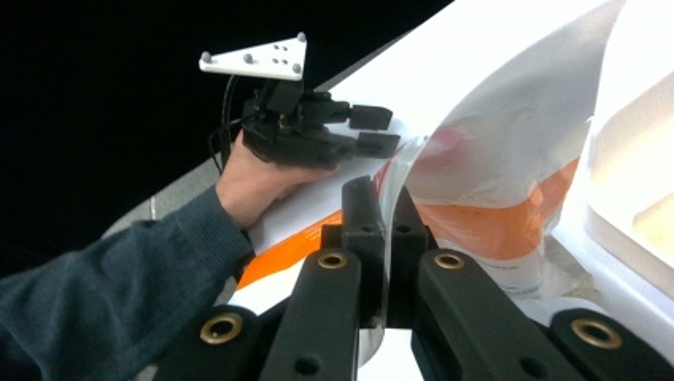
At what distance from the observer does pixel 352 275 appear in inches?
2.68

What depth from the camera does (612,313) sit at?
0.211m

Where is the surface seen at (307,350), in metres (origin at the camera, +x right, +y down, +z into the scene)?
(-0.004, 0.023, 0.050)

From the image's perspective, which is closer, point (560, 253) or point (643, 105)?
point (643, 105)

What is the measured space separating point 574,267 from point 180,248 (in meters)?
0.321

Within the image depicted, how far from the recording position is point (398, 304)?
84 millimetres

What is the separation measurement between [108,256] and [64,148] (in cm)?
96.9

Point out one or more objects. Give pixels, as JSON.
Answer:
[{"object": "orange-and-white bag", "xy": [485, 183]}]

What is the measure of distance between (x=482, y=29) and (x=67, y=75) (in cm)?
103.0

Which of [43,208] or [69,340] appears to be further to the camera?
[43,208]

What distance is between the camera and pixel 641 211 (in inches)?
9.21

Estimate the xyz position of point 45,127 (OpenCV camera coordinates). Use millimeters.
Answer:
(-831, -178, 979)

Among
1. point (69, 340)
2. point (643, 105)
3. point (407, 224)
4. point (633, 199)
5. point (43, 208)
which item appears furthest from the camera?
point (43, 208)

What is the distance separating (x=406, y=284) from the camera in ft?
0.270

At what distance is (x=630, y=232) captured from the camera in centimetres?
18.3

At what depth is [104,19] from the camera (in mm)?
863

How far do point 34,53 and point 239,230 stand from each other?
0.916 metres

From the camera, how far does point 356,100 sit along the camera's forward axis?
42.5cm
